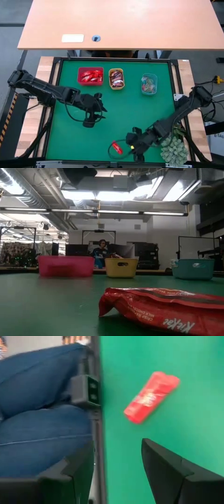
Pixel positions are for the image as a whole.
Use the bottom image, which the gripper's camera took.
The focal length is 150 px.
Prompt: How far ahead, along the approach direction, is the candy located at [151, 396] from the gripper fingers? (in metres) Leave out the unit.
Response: 0.114

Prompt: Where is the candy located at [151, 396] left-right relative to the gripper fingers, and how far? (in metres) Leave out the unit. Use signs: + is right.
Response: 0.054

